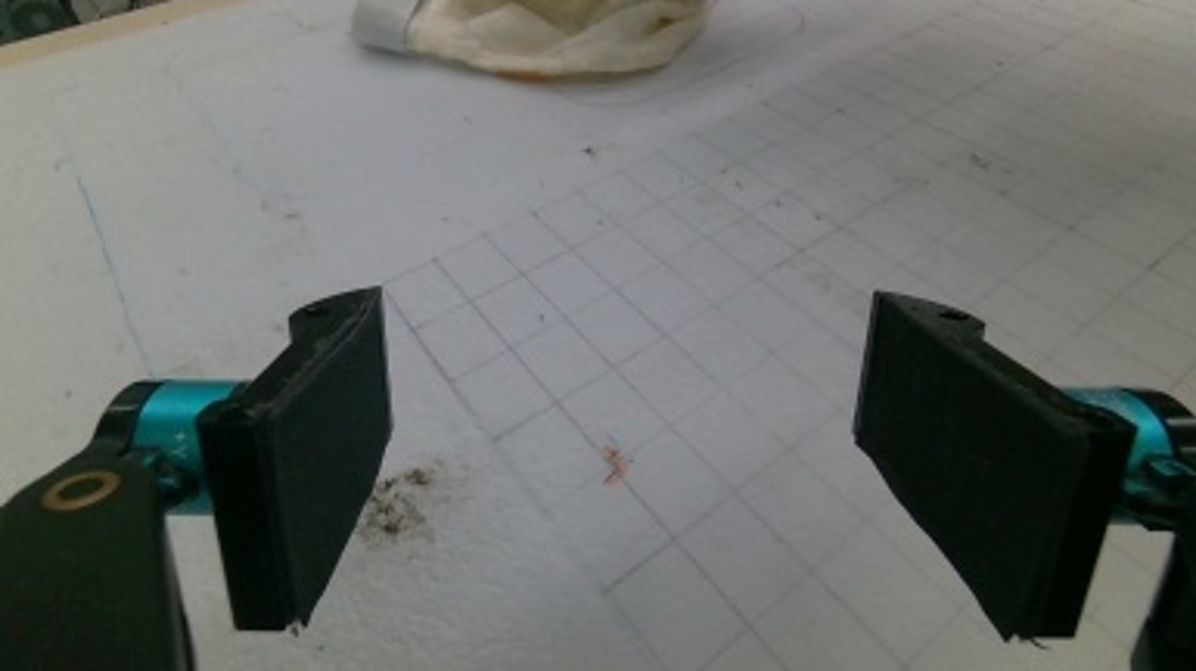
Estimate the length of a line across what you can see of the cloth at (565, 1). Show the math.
True size ≈ 17.0 cm
Endpoints: (358, 1), (709, 1)
Apparent size = 709 − 358 = 351 px
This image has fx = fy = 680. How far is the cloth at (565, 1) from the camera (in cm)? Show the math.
Depth = focal length × true size ÷ apparent size = 680 × 17.0 ÷ 351 = 32.9 cm
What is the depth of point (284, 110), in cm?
30.0
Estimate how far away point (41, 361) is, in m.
0.198
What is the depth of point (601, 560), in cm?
15.0
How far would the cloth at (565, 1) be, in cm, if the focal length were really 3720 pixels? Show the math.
Depth = focal length × true size ÷ apparent size = 3720 × 17.0 ÷ 351 = 180.2 cm
